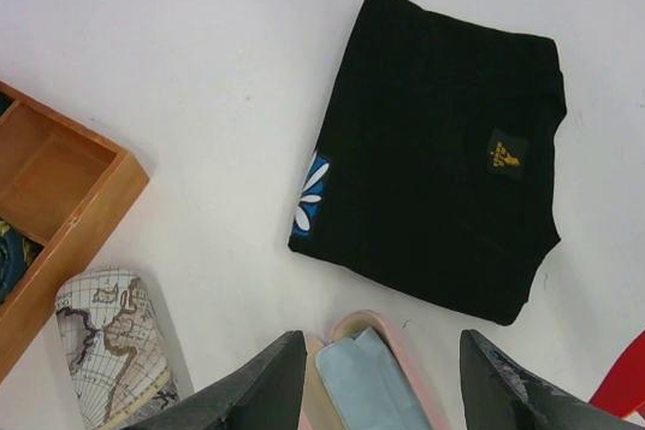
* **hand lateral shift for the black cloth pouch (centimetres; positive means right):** +5.2
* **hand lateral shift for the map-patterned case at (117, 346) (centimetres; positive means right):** -18.3
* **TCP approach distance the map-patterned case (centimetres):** 9.1
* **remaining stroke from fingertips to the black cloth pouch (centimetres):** 26.3
